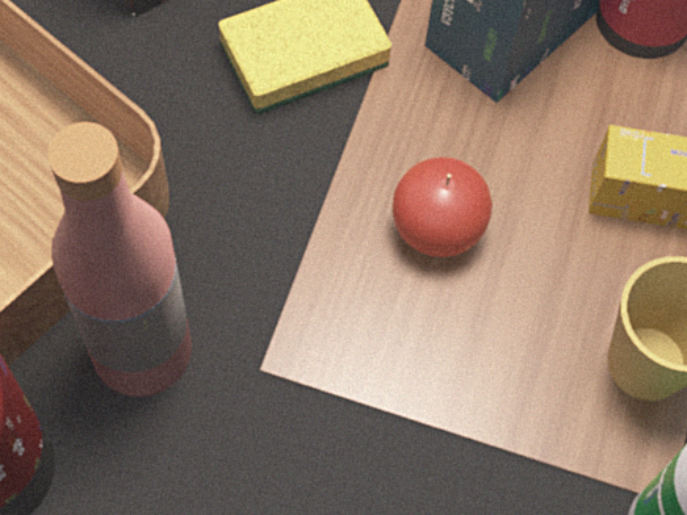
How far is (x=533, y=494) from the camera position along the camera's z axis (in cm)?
70.6

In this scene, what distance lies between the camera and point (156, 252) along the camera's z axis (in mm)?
598

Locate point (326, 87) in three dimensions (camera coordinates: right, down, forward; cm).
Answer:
(-1.1, -11.3, 81.5)

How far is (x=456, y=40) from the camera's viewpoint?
2.631 feet

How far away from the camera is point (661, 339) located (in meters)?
0.745

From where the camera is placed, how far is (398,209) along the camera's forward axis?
0.737 m

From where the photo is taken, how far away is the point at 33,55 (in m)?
0.800

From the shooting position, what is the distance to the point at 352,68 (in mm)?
810

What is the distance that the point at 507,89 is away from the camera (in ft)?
2.679

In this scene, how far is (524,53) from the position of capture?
79.0 cm
